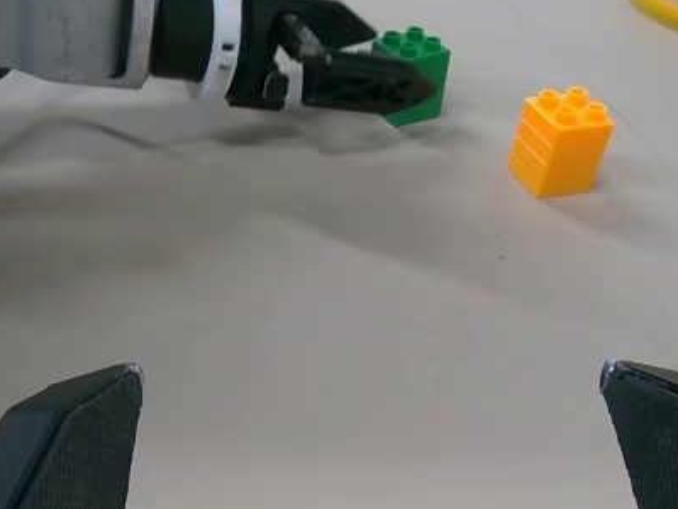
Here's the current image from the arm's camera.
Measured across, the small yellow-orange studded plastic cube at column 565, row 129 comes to 44 millimetres.
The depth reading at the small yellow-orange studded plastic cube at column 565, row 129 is 314 millimetres.
